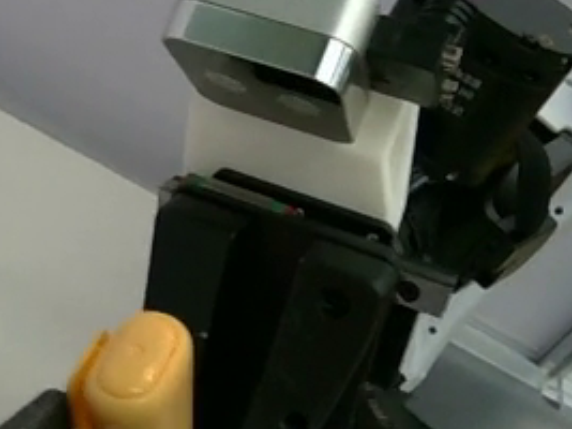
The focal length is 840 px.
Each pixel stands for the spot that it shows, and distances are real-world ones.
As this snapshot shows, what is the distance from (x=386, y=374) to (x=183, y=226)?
70 mm

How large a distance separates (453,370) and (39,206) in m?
0.433

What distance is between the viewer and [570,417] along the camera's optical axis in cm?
87.7

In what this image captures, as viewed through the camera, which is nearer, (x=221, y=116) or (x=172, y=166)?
(x=221, y=116)

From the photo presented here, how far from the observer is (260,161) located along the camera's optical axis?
0.218 m

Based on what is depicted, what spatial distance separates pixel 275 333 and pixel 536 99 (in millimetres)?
106

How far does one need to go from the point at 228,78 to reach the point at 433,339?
38.8 centimetres

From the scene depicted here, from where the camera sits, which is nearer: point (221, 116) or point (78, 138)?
point (221, 116)

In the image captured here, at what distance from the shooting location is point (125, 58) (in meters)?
0.839

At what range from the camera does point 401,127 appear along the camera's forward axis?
206 mm

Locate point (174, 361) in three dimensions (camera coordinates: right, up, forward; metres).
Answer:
(-0.019, -0.024, 0.137)

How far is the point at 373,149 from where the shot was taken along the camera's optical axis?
20.5 cm

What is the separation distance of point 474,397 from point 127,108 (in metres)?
0.454

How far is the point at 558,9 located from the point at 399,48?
10.7 cm

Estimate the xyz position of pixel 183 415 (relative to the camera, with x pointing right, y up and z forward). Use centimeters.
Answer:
(-1.8, -3.6, 14.6)

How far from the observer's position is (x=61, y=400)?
5.35 inches

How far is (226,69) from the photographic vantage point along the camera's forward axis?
18.5 centimetres

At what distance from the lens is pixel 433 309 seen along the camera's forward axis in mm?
212

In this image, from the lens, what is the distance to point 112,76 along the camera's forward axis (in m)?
0.852

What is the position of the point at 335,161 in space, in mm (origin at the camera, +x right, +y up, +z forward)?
(12, 12, 209)
